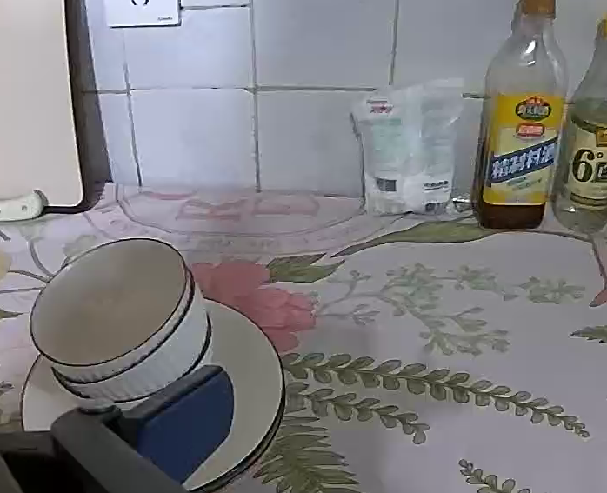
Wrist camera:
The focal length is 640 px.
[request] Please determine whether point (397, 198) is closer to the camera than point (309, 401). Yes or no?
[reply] no
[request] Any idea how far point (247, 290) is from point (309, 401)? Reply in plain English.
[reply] Measured in 3D, the distance from point (247, 290) to point (309, 401) is 155 mm.
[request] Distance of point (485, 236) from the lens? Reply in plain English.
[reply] The range from the camera to point (485, 236) is 694 mm.
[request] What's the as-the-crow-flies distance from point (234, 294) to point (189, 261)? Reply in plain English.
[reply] Measured in 3D, the distance from point (234, 294) to point (189, 261) is 76 mm.
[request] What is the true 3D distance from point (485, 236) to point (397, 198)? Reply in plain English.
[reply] A string stretched from point (485, 236) to point (397, 198) would measure 106 mm.
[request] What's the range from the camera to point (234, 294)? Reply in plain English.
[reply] The camera sees point (234, 294) at a depth of 631 mm.
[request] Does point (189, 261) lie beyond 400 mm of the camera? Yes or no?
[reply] yes
